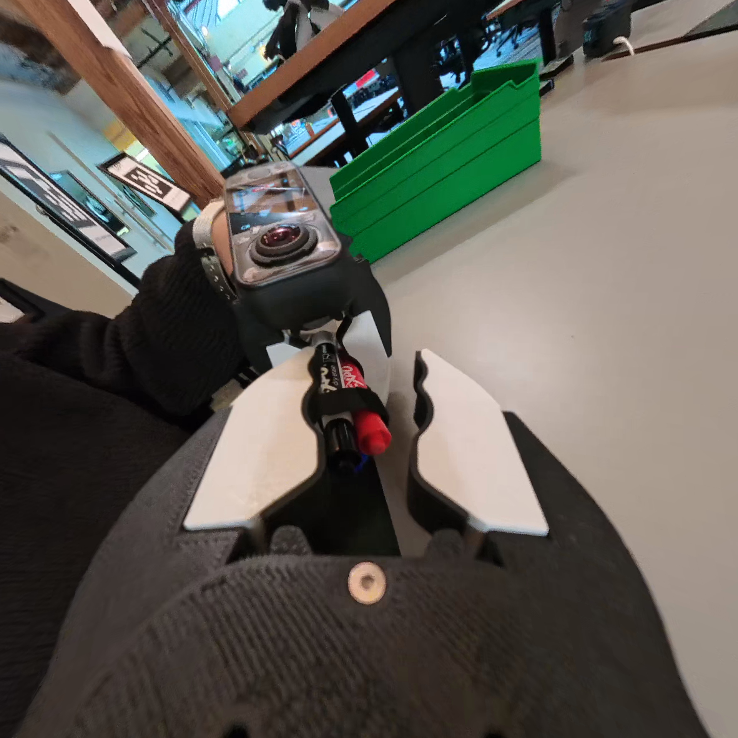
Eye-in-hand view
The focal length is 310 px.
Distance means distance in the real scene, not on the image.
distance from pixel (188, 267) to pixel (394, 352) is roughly 19.7 cm
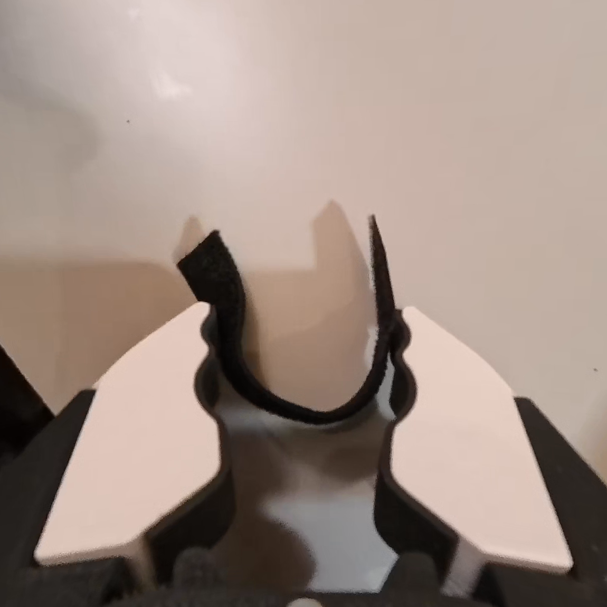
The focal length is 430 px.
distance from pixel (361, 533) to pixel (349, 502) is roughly 1.1 cm
